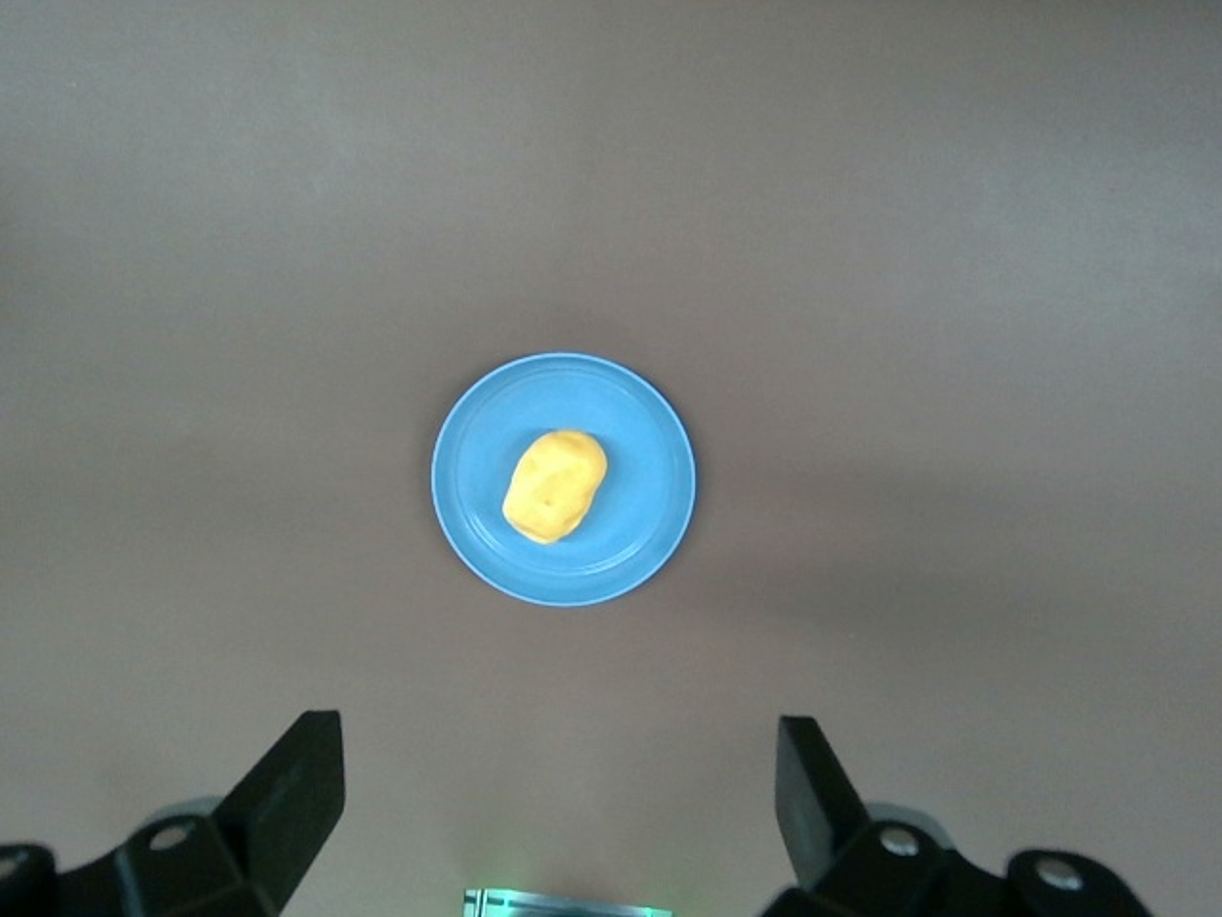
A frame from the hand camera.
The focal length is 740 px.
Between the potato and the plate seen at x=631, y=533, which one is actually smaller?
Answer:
The potato
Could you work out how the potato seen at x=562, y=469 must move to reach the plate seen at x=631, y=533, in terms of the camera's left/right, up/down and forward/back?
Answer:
Right by 5.0 cm, down by 5.2 cm and forward by 5.5 cm
